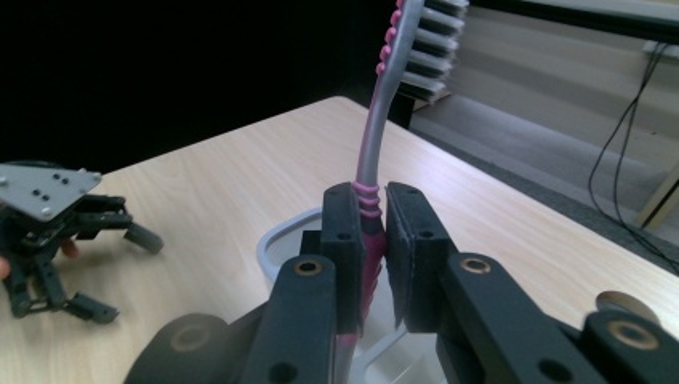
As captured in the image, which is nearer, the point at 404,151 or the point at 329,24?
the point at 404,151

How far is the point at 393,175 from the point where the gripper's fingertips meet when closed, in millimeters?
387

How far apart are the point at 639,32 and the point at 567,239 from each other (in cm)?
68.2

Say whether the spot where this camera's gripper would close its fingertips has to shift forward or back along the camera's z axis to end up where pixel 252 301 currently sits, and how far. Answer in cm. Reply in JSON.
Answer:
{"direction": "forward", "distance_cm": 22.7}

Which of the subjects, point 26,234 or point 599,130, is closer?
point 26,234

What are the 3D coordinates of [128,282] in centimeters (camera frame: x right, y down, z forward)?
(-22.1, 9.6, 36.4)

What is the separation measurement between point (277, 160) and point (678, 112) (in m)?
1.254

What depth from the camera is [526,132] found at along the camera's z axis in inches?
62.72

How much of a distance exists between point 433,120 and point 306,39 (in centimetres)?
120.0

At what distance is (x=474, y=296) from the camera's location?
6.1cm

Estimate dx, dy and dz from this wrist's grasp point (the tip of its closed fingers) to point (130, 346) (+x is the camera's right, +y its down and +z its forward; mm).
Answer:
(-196, 133, 197)

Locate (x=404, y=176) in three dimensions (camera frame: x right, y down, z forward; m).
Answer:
(0.092, -0.021, 0.489)

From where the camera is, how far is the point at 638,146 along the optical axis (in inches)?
46.04

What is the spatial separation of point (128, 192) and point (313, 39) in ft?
2.588

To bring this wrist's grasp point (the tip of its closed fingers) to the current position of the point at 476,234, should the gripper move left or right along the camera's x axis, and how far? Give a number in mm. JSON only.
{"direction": "right", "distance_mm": 149}

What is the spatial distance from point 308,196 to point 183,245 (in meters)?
0.162

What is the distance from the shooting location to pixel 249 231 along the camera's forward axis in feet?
1.361

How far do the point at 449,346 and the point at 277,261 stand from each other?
0.624 ft

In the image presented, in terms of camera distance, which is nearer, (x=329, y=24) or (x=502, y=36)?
(x=329, y=24)

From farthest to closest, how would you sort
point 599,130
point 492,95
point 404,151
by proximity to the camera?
point 492,95, point 599,130, point 404,151

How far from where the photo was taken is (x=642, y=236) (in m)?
1.292

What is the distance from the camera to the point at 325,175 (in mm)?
496

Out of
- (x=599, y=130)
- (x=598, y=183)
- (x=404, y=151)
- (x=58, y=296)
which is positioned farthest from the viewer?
(x=598, y=183)

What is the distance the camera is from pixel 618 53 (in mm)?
1102

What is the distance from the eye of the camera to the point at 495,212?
42.7cm

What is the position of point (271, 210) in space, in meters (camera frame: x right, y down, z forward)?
(-0.085, 0.024, 0.442)

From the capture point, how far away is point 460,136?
6.345ft
